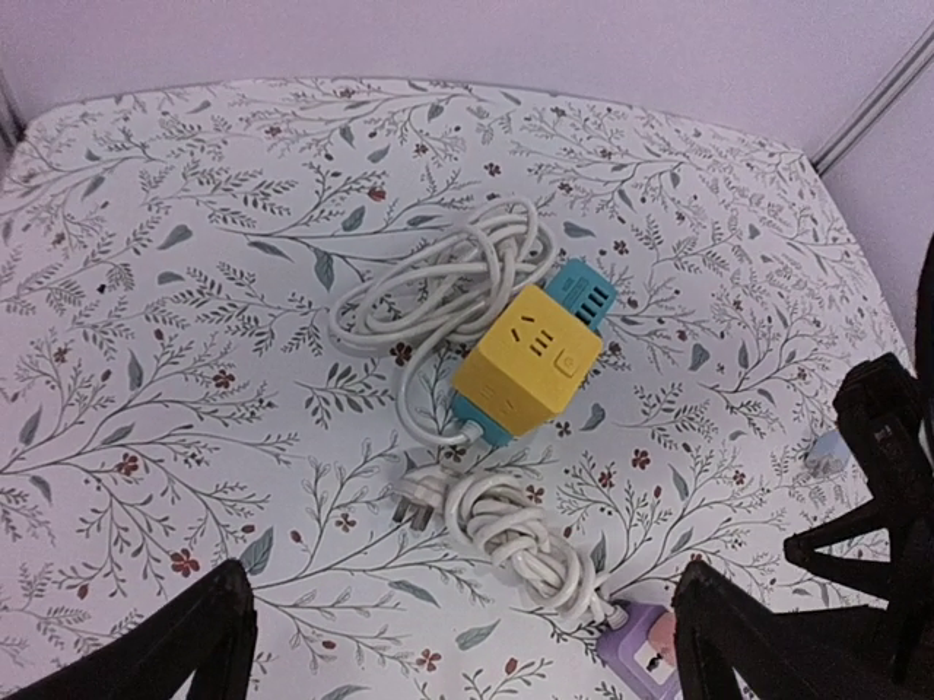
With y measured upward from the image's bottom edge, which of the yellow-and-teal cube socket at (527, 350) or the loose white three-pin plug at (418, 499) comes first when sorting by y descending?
the yellow-and-teal cube socket

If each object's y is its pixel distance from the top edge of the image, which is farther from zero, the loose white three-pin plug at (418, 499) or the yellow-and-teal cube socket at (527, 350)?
the loose white three-pin plug

